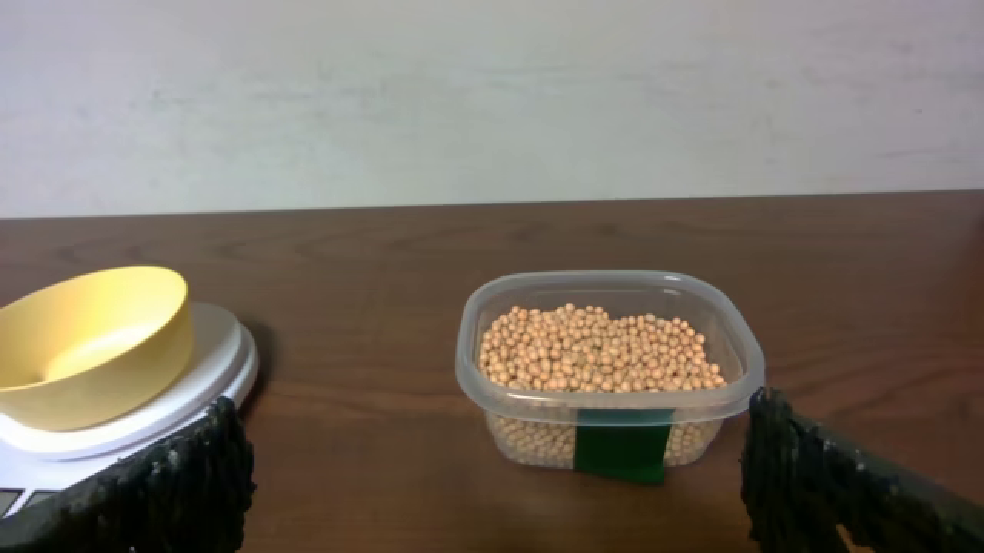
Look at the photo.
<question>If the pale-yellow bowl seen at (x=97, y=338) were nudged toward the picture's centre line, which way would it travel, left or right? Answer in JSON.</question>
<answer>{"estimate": "right"}</answer>
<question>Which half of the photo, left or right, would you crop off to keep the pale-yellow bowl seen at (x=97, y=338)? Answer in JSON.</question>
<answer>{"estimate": "right"}</answer>
